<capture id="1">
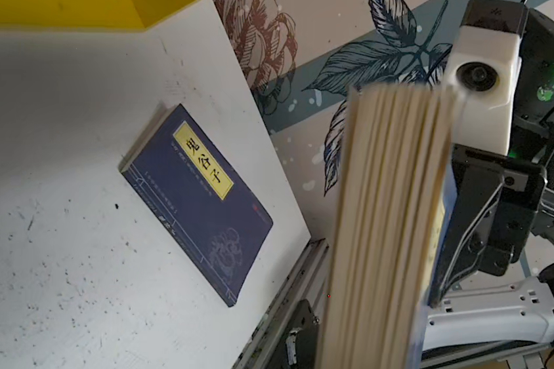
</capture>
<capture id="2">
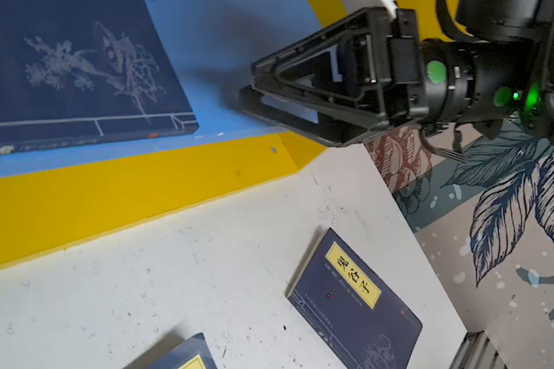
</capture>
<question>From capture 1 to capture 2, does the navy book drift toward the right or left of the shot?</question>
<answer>right</answer>
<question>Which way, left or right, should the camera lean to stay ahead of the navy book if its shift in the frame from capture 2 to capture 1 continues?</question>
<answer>left</answer>
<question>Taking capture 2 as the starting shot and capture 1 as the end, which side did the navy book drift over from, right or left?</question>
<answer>right</answer>
